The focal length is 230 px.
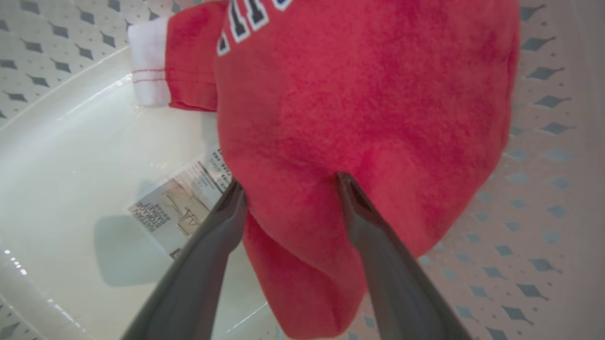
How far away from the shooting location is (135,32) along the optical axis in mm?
114

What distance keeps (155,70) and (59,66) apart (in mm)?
42

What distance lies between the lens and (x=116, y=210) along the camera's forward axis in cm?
13.5

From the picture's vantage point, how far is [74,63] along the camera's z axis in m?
0.108

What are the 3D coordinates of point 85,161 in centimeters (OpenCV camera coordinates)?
(-12.3, -0.1, 12.8)

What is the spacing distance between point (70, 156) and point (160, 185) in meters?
0.050

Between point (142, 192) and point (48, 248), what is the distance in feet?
0.199

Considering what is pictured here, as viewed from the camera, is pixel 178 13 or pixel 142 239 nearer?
pixel 178 13

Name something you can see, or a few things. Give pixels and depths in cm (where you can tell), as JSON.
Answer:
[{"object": "lettering", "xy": [246, 19]}, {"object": "clothing", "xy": [358, 108]}, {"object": "paper label", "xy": [173, 207], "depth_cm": 14.4}]

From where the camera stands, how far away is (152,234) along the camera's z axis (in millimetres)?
142

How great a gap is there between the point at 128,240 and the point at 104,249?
14mm

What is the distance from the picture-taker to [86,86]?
11.9cm

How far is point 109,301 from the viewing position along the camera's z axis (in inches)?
5.41

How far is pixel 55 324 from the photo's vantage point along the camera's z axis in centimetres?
12.5

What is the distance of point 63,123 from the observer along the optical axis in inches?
4.78

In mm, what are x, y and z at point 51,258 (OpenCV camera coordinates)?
(-145, 56, 126)

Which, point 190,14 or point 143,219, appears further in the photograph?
point 143,219
